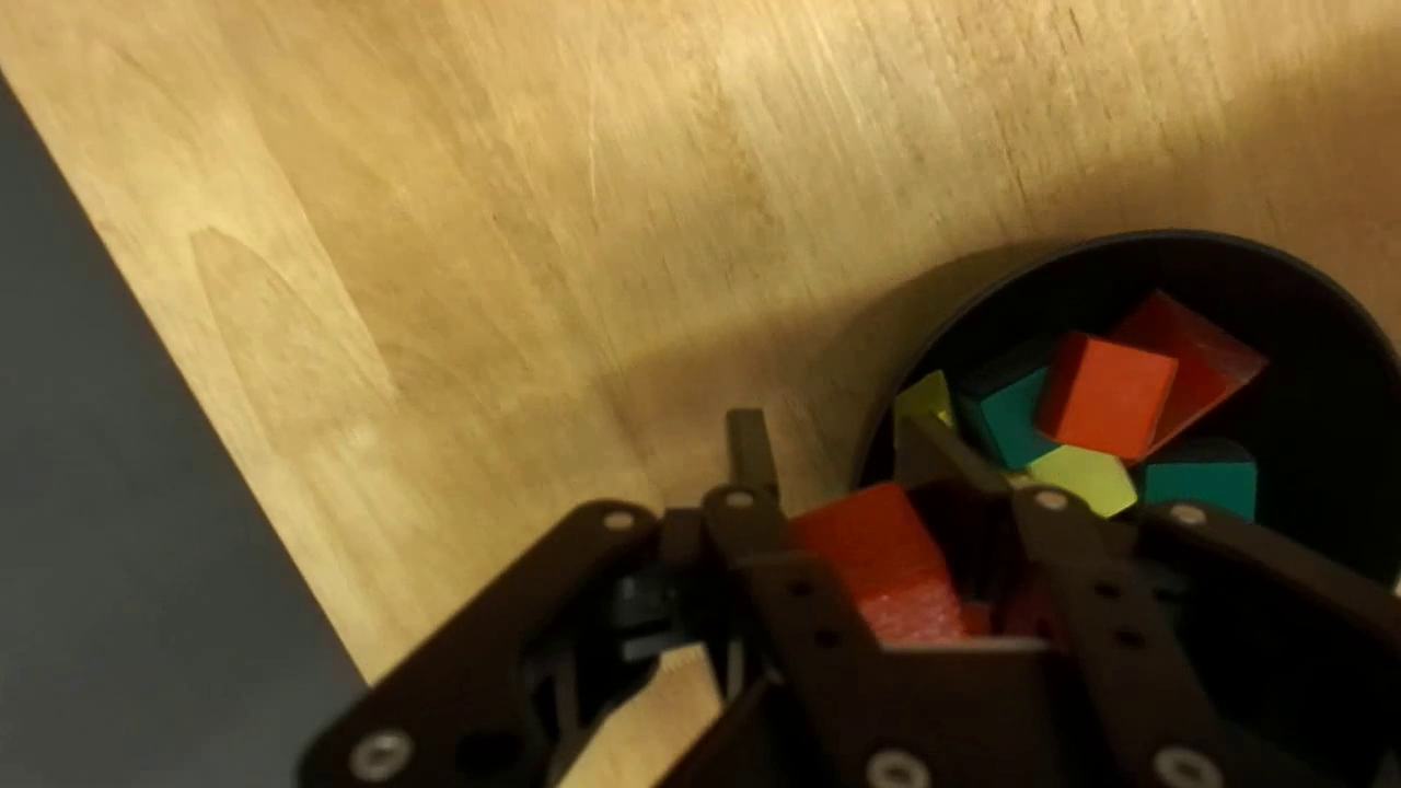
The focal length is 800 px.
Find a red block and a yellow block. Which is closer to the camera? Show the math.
Red block: pixel (1111, 379), depth ≈ 23.8 cm
Yellow block: pixel (1077, 468), depth ≈ 26.8 cm
Depths: 23.8 < 26.8
Answer: red block
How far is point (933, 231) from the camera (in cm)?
28.6
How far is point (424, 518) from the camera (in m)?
0.310
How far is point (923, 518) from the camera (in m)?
0.156
